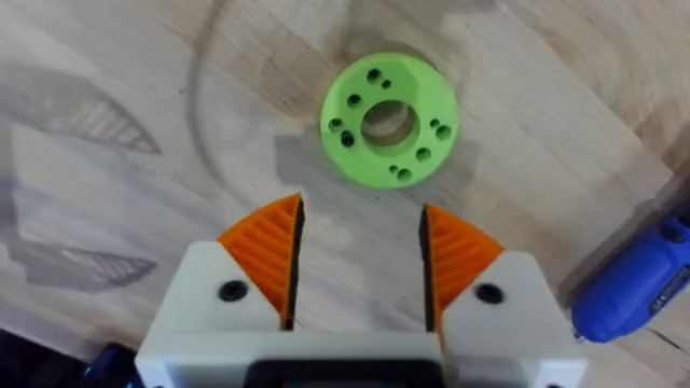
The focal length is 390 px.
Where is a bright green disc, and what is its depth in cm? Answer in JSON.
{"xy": [389, 75], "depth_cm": 23.6}
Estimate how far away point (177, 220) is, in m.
0.301
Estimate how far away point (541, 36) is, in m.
0.248
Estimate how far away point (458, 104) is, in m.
0.266
